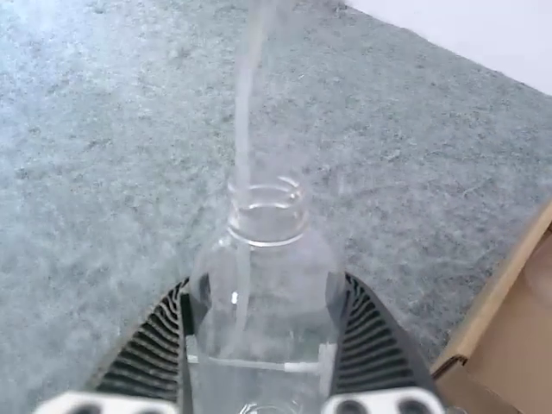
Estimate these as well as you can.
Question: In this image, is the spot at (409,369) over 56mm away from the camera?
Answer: Yes

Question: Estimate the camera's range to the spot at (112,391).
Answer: 8cm

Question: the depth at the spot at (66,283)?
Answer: 22cm

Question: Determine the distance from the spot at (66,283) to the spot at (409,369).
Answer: 20cm

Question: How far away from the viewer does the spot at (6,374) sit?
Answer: 19cm

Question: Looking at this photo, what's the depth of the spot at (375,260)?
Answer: 24cm

